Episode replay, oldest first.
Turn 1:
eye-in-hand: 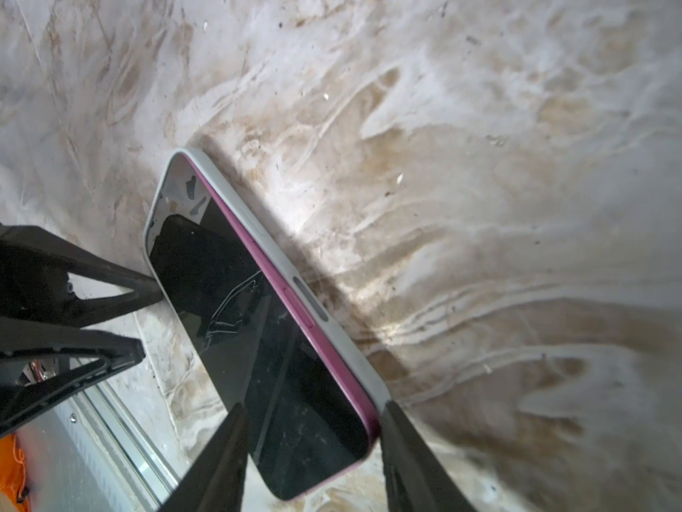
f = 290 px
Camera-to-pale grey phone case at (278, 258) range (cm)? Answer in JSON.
{"result_cm": 11.6}

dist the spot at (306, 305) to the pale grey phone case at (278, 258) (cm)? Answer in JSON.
{"result_cm": 2.2}

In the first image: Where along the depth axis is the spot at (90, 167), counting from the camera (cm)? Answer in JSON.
{"result_cm": 19.9}

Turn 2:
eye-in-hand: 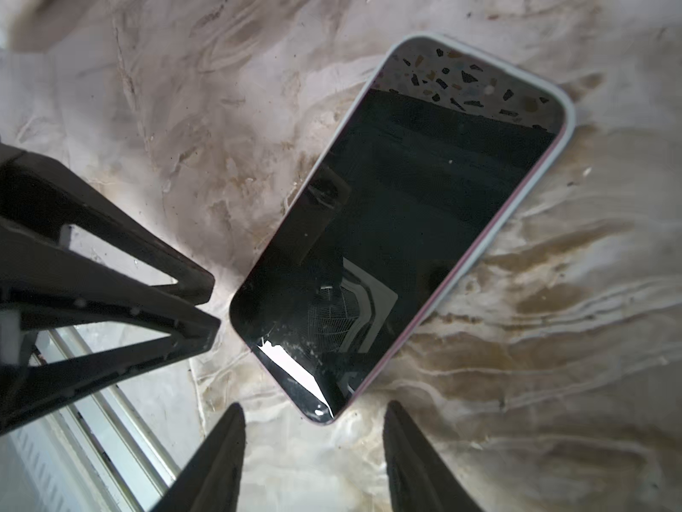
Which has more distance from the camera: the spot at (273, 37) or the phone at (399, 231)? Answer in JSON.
{"result": "spot at (273, 37)"}

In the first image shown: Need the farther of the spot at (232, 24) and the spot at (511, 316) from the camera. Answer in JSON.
{"result": "spot at (232, 24)"}

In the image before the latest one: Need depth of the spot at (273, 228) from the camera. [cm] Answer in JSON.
{"result_cm": 12.4}

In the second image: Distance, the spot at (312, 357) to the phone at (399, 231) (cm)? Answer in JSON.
{"result_cm": 6.6}

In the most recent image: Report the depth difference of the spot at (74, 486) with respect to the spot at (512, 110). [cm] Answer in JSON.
{"result_cm": 9.0}

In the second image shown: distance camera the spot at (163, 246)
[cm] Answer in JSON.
{"result_cm": 11.7}

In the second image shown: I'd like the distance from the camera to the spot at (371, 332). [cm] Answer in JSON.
{"result_cm": 12.4}

